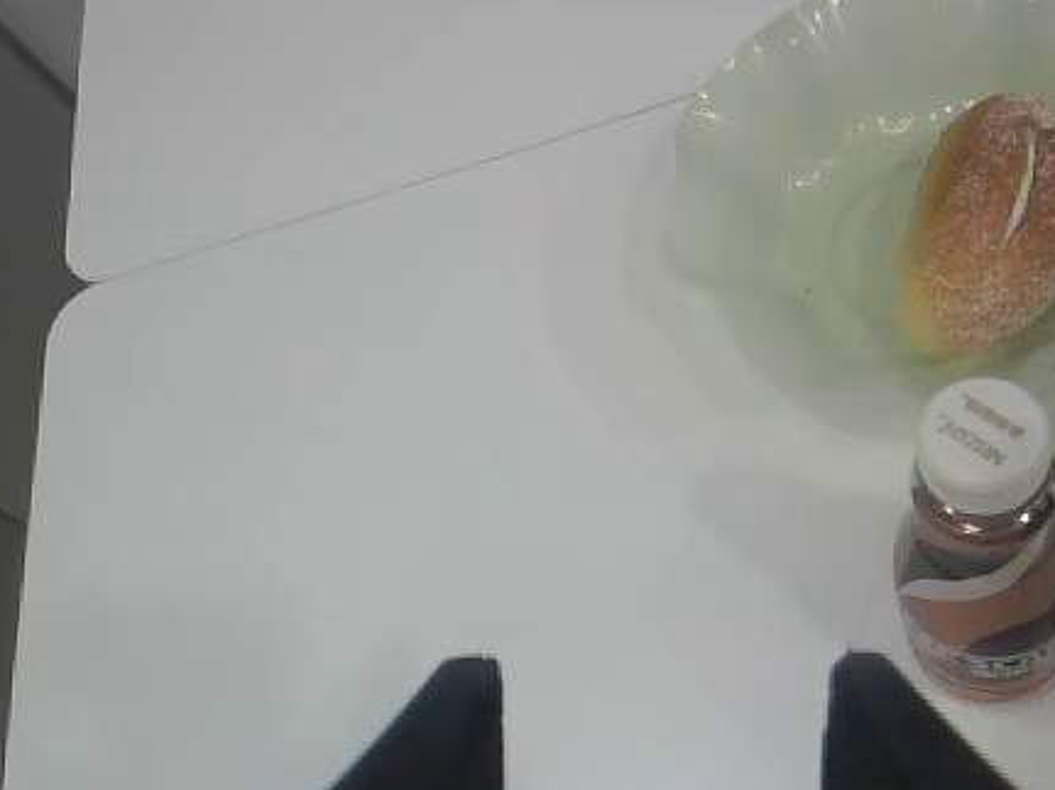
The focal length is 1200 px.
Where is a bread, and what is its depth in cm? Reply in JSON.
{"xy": [999, 221], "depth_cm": 44.0}
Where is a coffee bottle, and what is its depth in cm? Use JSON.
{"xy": [985, 544], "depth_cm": 31.3}
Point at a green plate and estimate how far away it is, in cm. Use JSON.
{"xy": [757, 196], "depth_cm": 52.3}
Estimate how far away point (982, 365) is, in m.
0.47
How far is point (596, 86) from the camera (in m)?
0.61
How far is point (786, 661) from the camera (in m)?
0.45
